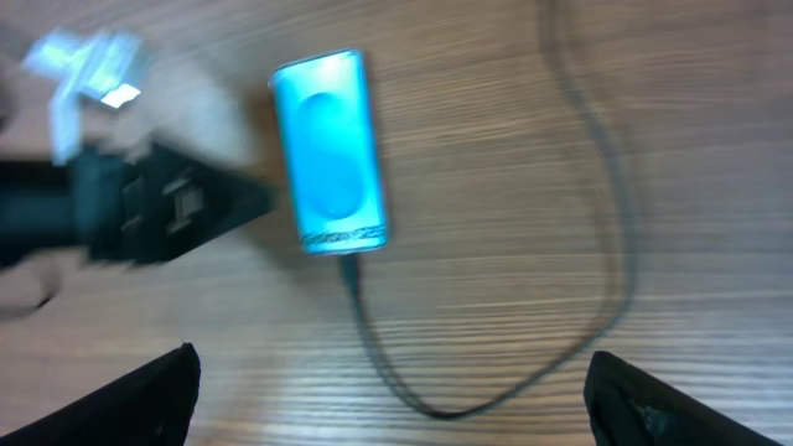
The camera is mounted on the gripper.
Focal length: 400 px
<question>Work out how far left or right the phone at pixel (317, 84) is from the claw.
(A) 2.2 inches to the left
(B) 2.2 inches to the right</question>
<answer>(A) 2.2 inches to the left</answer>
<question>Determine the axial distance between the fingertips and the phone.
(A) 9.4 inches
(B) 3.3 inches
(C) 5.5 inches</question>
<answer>(A) 9.4 inches</answer>
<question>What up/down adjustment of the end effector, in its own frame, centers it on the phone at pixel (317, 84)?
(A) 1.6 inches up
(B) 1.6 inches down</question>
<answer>(A) 1.6 inches up</answer>
